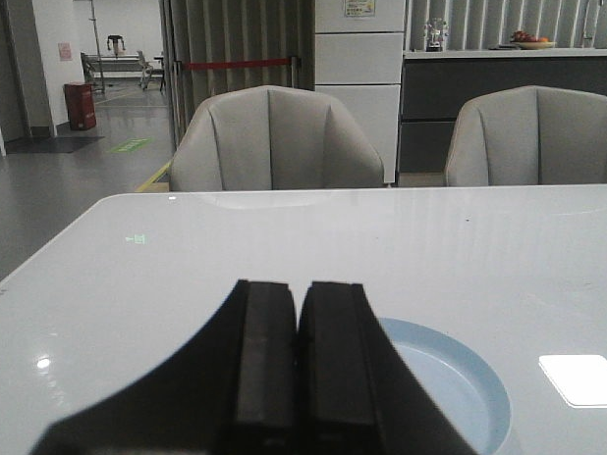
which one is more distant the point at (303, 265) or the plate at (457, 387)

the point at (303, 265)

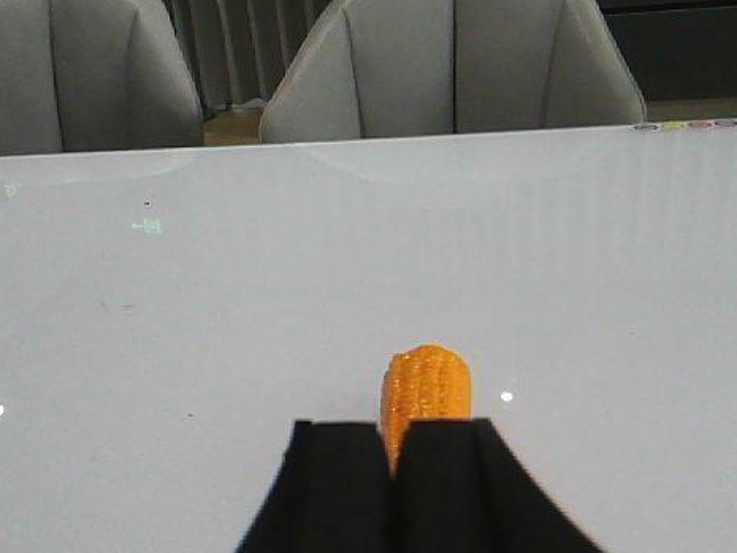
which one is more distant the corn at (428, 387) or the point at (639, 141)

the point at (639, 141)

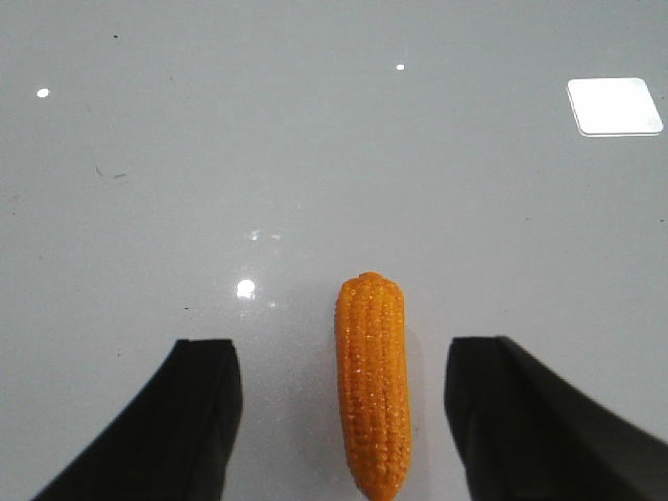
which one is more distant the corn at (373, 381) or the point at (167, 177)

the point at (167, 177)

